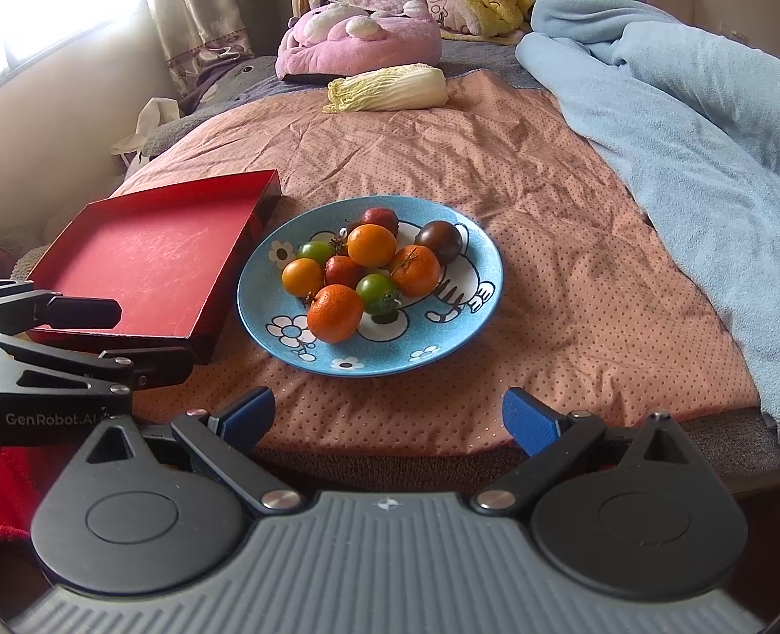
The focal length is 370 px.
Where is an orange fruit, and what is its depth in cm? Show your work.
Pixel: (335, 313)
Endpoints: (321, 341), (348, 287)
Size in the image = √((348 - 321)² + (341 - 287)²) = 60 px
True size ≈ 4.0 cm
Depth = focal length · true size / size in the image = 370 · 4.0 / 60 = 24.7 cm
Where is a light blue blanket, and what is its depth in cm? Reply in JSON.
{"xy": [683, 147], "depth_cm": 28.4}
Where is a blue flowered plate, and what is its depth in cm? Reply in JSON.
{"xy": [468, 322], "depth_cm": 24.3}
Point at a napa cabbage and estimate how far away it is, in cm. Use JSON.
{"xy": [390, 88], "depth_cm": 49.8}
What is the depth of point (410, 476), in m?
0.211
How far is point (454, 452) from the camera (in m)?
0.203
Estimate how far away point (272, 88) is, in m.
0.717
